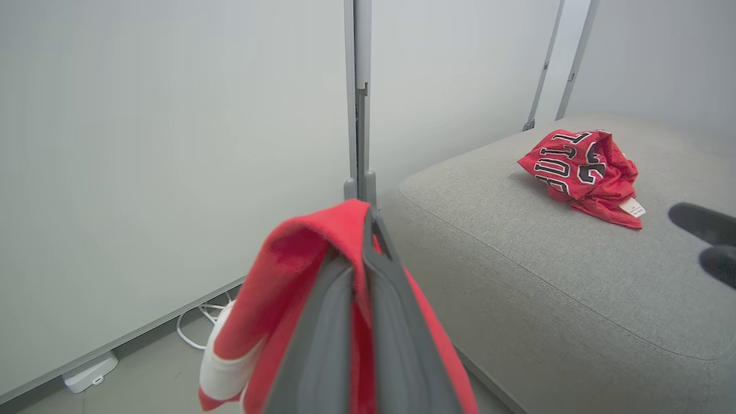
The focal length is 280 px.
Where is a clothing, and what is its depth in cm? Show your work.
Pixel: (578, 161)
Edges: (550, 133), (641, 228)
Size in the image = √((641 − 550)² + (228 − 133)²) = 132 px
Real size ≈ 19.6 cm
Distance from the camera = focal length × real size / size in the image = 280 × 19.6 / 132 = 41.6 cm
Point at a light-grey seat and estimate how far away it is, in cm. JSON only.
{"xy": [583, 311], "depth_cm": 32.9}
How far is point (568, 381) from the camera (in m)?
0.34
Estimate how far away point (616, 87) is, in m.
1.04
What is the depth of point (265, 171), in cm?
64.4
